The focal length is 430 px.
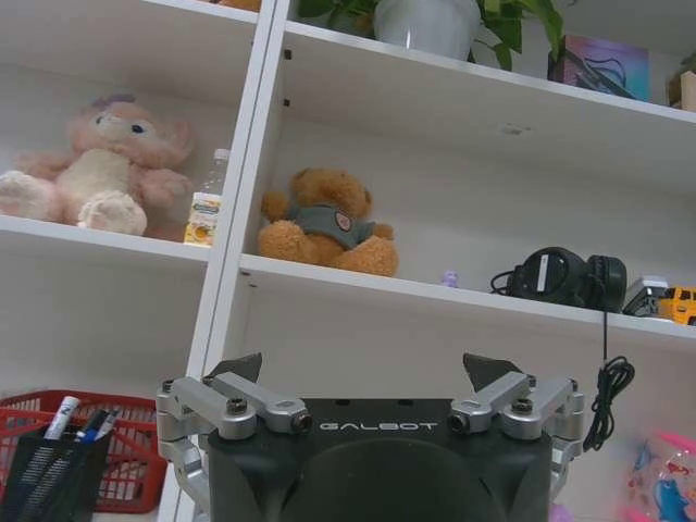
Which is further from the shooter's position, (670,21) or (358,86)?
(670,21)

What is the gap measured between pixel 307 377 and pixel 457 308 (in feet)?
0.973

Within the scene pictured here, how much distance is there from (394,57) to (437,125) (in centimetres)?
20.2

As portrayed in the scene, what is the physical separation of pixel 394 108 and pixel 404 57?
0.438 ft

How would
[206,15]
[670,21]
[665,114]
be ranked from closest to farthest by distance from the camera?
1. [206,15]
2. [665,114]
3. [670,21]

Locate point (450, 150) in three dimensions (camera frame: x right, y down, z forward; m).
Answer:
(0.220, -0.233, 0.877)

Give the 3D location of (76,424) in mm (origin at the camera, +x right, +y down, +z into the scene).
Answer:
(-327, 197, 515)

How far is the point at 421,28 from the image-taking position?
0.662m

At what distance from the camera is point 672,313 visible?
73.9 centimetres

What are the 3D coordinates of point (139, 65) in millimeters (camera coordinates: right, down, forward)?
(-353, -342, 729)

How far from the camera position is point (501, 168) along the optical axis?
0.888 m

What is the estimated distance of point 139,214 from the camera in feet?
1.929

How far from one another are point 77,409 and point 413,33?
2.662 ft

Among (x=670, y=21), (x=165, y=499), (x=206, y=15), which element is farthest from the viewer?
(x=670, y=21)

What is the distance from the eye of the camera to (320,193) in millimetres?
717

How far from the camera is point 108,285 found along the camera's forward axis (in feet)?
2.416

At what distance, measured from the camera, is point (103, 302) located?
2.397 ft

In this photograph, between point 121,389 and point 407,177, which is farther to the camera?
point 407,177

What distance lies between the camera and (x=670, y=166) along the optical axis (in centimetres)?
82.5

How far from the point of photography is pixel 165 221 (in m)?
0.731

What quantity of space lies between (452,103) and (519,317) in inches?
14.53

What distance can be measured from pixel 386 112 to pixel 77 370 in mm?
696

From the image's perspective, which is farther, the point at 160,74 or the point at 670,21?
the point at 670,21
